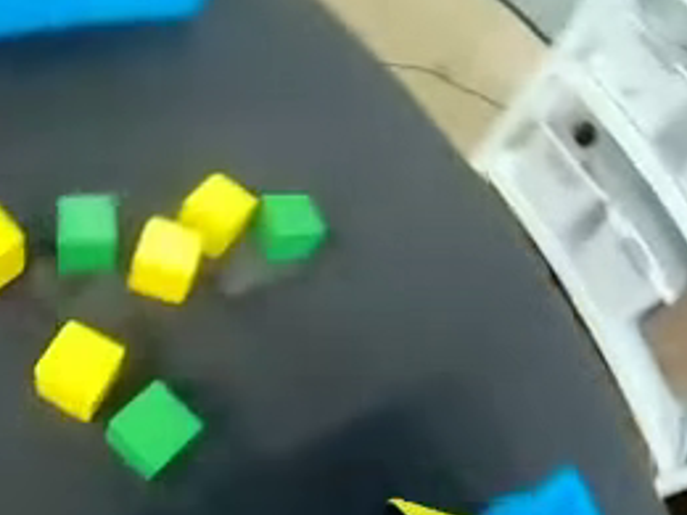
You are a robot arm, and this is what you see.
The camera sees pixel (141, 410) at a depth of 8.5 inches.
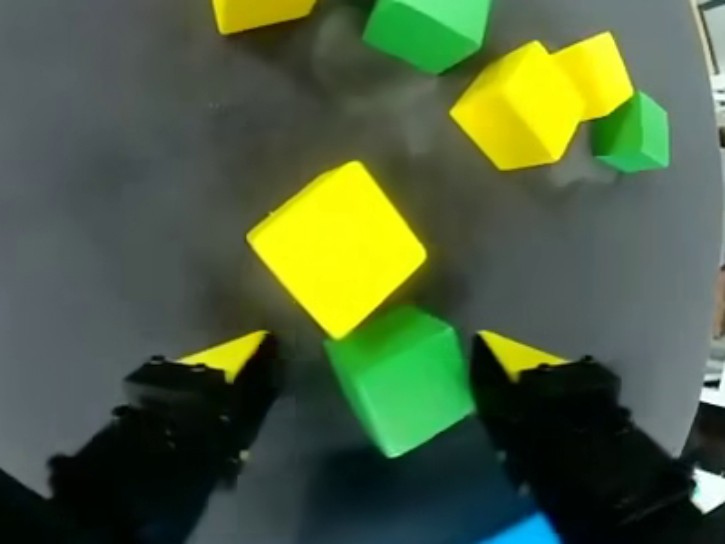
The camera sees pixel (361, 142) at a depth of 4.3 inches.
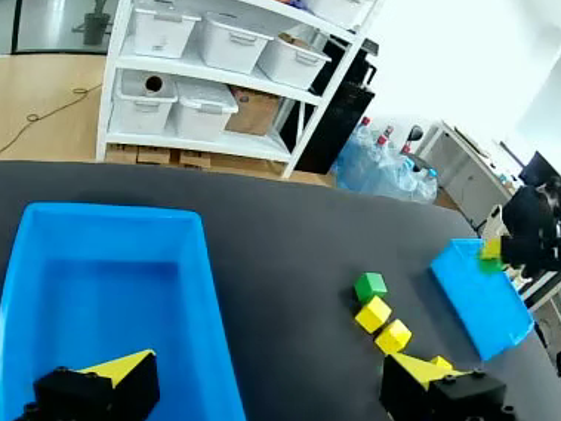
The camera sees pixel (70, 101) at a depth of 62.1 inches.
